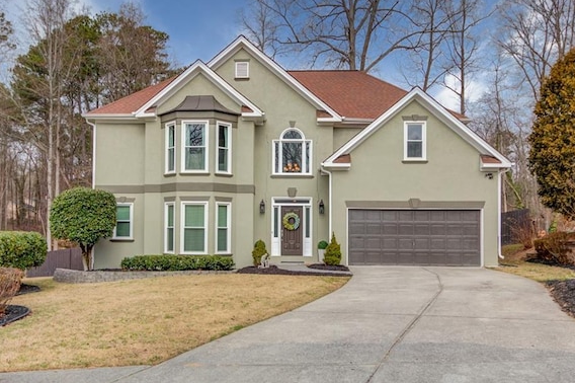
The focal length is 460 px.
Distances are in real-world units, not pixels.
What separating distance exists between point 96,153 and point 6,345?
42.0ft

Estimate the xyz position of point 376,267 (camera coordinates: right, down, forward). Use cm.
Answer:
(311, 268, 1612)

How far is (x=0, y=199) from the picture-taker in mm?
34346

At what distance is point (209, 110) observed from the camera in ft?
54.5

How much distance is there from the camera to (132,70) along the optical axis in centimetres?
3105

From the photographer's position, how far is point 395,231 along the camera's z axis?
1685 centimetres

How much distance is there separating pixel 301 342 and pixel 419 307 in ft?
11.0

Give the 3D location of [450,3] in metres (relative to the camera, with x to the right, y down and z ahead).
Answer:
(10.76, -12.35, 30.26)

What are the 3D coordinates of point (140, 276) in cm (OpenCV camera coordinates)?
(-487, 280, 1527)

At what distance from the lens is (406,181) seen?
16.9 meters

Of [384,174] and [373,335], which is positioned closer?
[373,335]

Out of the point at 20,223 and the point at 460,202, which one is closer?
the point at 460,202

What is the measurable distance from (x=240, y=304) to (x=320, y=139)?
1010cm

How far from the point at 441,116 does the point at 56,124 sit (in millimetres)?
22950

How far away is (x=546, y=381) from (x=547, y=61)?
27789 mm

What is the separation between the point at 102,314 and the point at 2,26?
2009cm

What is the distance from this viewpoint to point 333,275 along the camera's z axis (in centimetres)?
1423

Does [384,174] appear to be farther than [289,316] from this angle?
Yes

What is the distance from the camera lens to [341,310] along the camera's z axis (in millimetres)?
8817

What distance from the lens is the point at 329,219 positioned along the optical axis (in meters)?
17.3

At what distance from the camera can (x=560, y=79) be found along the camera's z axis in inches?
742

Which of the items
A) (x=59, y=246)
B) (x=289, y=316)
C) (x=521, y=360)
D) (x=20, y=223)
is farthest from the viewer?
(x=20, y=223)

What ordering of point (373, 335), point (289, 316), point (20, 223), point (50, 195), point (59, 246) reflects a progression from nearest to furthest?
point (373, 335), point (289, 316), point (50, 195), point (59, 246), point (20, 223)
